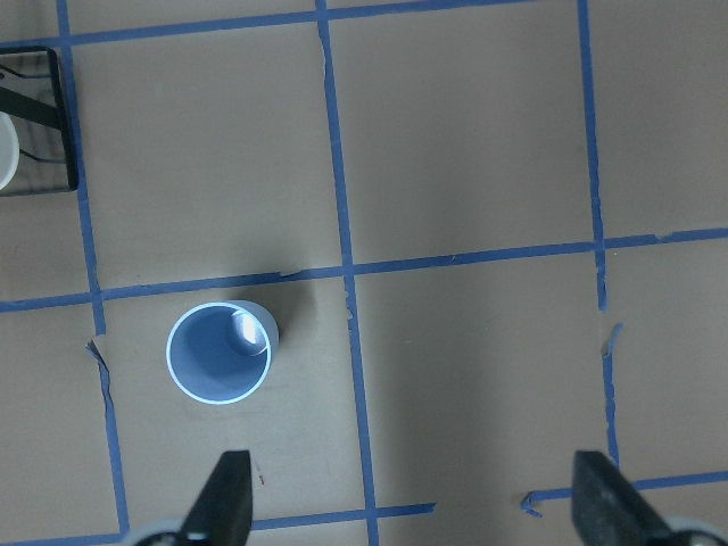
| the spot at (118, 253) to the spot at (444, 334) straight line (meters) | 0.320 |
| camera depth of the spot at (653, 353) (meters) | 0.510 |
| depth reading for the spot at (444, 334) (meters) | 0.508 |
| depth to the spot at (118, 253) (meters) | 0.501 |
